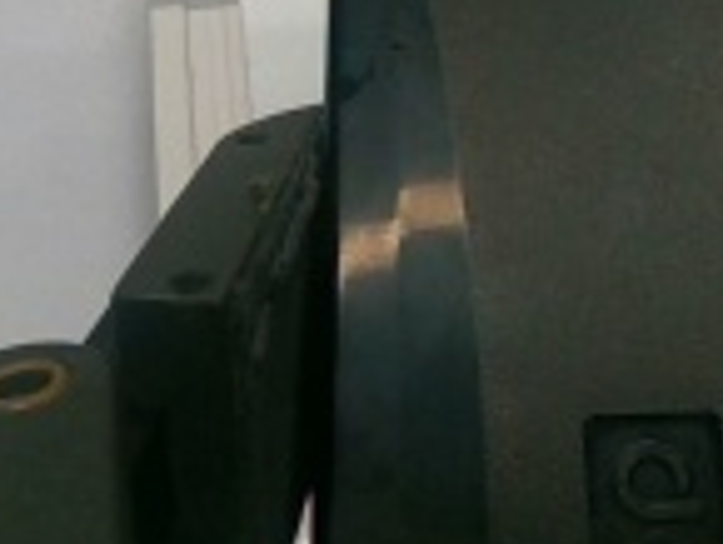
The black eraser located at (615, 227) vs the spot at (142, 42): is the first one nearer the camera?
yep

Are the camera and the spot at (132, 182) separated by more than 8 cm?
yep

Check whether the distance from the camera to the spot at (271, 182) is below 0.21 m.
yep

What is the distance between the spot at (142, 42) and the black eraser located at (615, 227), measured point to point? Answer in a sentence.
Going straight from the spot at (142, 42) to the black eraser located at (615, 227) covers 15.6 cm.

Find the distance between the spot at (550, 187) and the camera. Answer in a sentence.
Along the camera's viewing axis, the spot at (550, 187) is 8.4 cm out.

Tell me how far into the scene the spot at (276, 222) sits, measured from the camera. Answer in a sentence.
The camera is separated from the spot at (276, 222) by 8.2 cm.

